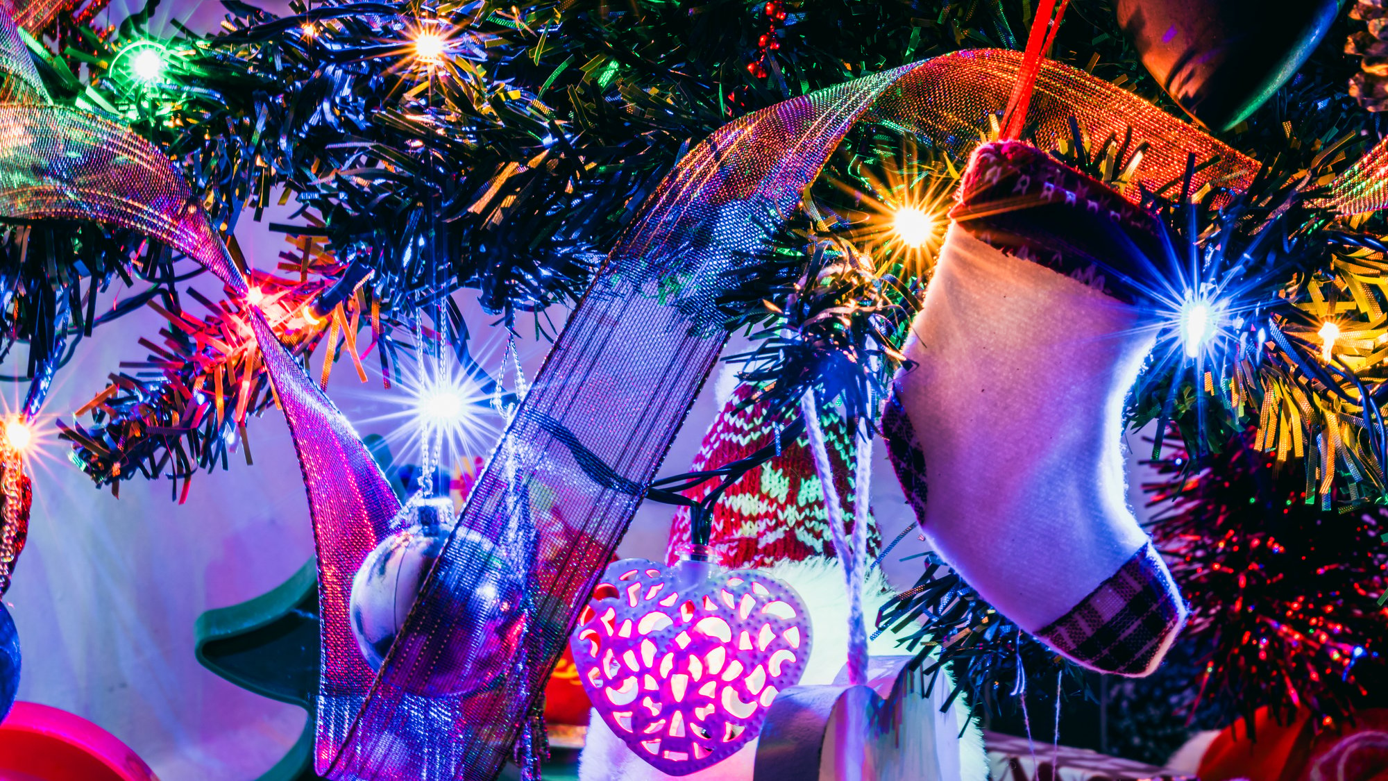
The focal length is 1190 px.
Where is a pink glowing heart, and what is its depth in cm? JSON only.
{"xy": [688, 656], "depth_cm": 30.2}
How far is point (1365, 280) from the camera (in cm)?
27.7
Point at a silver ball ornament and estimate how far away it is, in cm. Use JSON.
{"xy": [462, 611], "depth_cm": 23.5}
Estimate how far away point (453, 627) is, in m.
0.23
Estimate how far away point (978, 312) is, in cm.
24.0
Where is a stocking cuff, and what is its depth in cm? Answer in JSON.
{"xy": [1058, 220], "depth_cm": 22.9}
